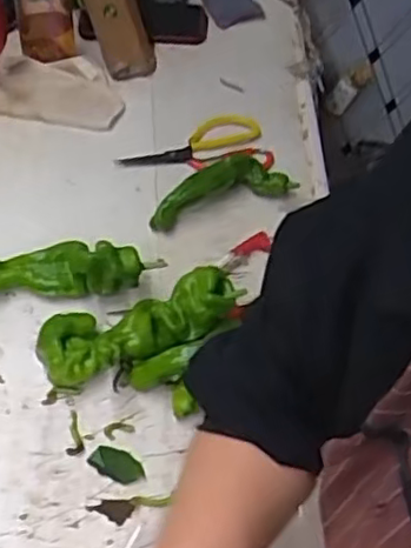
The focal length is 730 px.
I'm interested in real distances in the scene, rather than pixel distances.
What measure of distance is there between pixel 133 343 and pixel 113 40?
43.8 cm

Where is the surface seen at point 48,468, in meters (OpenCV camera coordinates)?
(-0.132, 0.165, 0.600)

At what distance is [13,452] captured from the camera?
23.93 inches

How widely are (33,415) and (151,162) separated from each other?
1.149 ft

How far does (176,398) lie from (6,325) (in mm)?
188

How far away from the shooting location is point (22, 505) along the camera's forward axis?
1.893 ft

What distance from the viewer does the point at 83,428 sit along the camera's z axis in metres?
0.625

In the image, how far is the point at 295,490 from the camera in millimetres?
425

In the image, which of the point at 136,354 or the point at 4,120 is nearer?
the point at 136,354

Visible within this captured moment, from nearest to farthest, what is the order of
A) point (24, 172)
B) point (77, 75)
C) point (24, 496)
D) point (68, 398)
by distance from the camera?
point (24, 496) < point (68, 398) < point (24, 172) < point (77, 75)

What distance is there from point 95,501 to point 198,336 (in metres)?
0.175

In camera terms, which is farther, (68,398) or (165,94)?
(165,94)

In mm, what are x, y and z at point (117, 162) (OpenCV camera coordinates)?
(-102, -126, 848)

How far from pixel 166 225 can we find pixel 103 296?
118 mm

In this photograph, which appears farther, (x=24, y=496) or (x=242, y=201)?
(x=242, y=201)

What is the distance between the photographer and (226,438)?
1.394ft

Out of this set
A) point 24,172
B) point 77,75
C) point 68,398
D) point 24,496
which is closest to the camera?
point 24,496

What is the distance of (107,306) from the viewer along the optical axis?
714 millimetres

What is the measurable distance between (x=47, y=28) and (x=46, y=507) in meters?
0.592

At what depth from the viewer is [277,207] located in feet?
2.703

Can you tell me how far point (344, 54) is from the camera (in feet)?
4.057

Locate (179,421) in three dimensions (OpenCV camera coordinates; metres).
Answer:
(-0.023, 0.132, 0.643)

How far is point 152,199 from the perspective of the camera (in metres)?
0.819
